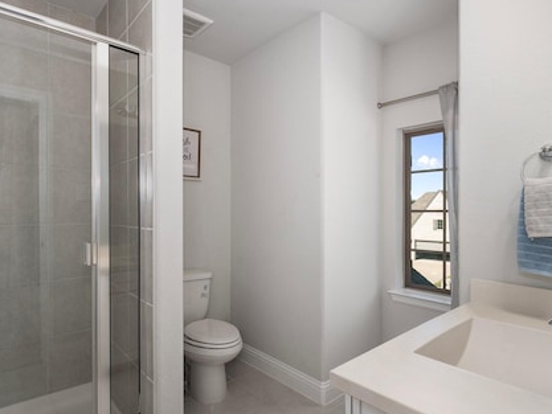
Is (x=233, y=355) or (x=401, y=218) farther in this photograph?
(x=401, y=218)

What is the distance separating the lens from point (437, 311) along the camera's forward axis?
7.69 ft

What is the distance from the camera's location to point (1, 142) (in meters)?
1.58

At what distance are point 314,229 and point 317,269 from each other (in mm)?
264

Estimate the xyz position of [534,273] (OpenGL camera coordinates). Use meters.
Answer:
(0.95, -0.25, -1.27)

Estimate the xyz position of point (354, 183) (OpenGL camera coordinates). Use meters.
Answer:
(0.56, 0.17, -2.45)

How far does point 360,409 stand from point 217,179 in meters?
2.35

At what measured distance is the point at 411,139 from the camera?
2631 mm

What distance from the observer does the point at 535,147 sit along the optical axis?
1.33 metres

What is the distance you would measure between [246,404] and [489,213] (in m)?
1.80

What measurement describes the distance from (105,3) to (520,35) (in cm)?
229

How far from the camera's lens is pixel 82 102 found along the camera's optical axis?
1522 mm

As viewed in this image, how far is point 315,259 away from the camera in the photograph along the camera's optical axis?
2254mm

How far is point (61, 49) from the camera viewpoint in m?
1.51

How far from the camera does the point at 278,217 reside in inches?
99.7

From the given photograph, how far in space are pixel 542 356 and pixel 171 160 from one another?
61.9 inches

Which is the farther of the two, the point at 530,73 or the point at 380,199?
the point at 380,199

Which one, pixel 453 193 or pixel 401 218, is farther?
pixel 401 218

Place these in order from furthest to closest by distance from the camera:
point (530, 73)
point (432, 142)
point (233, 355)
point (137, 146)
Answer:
point (432, 142) > point (233, 355) > point (137, 146) > point (530, 73)

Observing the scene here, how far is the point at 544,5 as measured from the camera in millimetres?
1306

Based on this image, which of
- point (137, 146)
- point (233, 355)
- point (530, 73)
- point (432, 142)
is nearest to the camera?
point (530, 73)

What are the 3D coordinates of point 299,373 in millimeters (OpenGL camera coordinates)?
(161, -1155, -2323)

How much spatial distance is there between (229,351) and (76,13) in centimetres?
247
